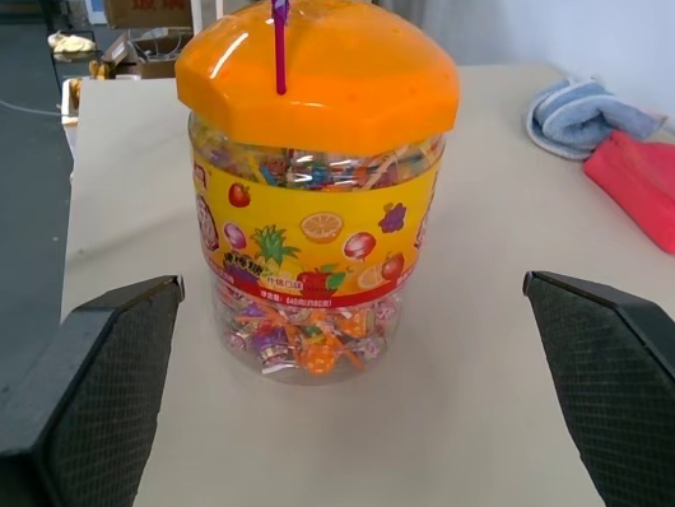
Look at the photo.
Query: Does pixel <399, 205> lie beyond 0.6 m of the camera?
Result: no
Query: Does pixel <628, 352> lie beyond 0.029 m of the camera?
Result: yes
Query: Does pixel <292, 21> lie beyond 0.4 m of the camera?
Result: no
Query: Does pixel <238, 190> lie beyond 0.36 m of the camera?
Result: no
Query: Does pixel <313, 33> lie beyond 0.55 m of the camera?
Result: no
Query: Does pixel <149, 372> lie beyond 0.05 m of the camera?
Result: yes
